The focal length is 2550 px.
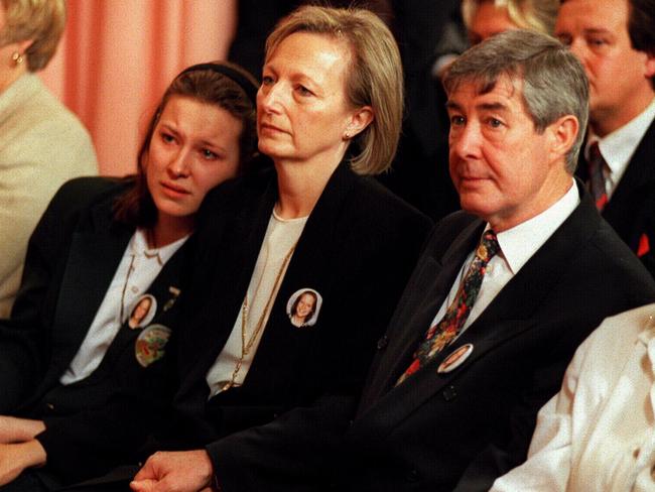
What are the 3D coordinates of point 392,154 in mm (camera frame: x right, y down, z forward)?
(147, -206, 5770)

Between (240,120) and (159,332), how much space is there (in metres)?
0.56

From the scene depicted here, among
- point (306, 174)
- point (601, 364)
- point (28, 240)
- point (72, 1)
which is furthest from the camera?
point (72, 1)

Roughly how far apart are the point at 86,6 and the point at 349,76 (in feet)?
11.0

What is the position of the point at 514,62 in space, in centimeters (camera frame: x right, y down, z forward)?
(34, -34, 467)

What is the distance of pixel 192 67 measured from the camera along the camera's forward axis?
6.24m

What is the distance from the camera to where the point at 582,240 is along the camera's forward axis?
4.60 meters

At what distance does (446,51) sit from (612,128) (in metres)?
1.73

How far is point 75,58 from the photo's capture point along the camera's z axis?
8.90 metres

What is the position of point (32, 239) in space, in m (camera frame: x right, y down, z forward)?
(-0.75, -0.02, 6.49)

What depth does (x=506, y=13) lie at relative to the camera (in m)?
7.34

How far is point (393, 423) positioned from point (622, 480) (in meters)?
0.80

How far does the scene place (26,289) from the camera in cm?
635

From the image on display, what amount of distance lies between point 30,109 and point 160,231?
2.70 ft

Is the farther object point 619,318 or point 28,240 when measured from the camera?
point 28,240

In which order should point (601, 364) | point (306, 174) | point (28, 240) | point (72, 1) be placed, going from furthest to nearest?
point (72, 1) > point (28, 240) > point (306, 174) > point (601, 364)

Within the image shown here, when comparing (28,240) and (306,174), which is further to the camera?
(28,240)

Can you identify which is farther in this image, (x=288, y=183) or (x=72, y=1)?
(x=72, y=1)

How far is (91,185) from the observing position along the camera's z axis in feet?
21.5

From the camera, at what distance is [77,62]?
8.89 m

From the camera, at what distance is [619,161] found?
6336 mm

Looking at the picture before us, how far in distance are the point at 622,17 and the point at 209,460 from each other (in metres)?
1.99

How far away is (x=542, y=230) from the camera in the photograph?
15.6ft
